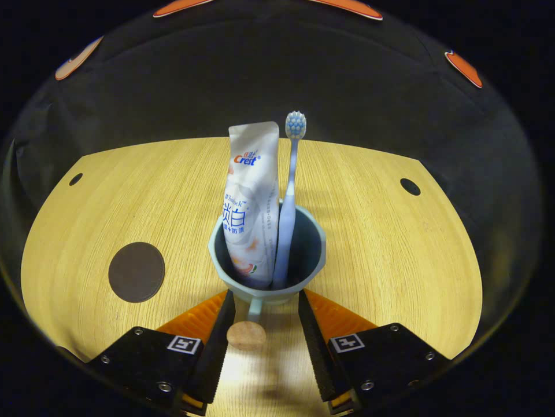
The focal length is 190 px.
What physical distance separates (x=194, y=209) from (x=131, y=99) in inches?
12.83

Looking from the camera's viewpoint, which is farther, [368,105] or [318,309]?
[368,105]

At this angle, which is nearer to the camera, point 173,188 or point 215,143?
point 173,188

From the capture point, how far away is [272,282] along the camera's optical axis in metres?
0.15

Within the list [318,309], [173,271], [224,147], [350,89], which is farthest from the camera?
[224,147]

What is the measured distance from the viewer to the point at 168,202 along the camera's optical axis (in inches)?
10.40

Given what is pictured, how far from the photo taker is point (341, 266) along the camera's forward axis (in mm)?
223

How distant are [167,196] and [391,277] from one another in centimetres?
37.7

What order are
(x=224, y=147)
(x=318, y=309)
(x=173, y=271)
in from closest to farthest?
(x=318, y=309), (x=173, y=271), (x=224, y=147)

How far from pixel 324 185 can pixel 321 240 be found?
21.7 centimetres

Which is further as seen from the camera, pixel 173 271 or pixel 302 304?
pixel 173 271

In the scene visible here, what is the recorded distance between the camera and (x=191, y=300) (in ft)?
0.56

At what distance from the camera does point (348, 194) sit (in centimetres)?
31.2

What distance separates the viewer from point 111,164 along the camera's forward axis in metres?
0.32

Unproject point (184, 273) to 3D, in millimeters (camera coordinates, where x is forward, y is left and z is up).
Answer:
(192, 113, -89)

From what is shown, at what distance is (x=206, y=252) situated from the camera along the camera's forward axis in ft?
0.70

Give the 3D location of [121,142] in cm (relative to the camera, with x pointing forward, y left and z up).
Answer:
(33.9, 42.2, 21.3)

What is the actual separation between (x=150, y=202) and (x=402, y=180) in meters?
0.52

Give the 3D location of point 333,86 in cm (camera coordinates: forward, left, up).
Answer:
(26.1, -10.9, 25.7)

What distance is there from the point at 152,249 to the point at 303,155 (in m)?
0.35

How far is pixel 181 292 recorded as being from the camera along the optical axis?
175 millimetres

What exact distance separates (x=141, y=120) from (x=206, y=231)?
0.35 meters

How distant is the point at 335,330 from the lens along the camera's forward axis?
0.08 m
